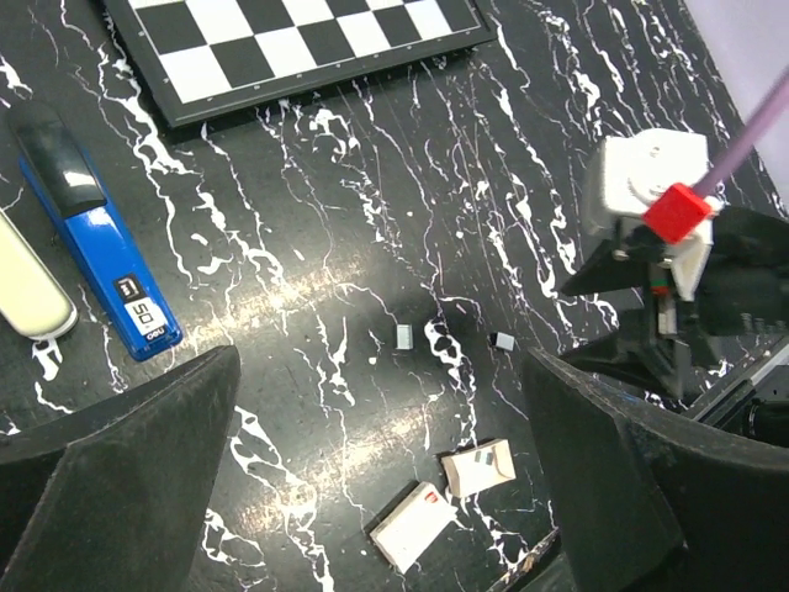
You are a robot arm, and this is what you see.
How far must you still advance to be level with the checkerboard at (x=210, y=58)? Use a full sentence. Along where the gripper points, the separation between its tips and the checkerboard at (x=210, y=58) is 263 mm.
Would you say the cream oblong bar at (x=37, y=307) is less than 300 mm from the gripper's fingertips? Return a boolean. true
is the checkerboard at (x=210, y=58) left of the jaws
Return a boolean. true
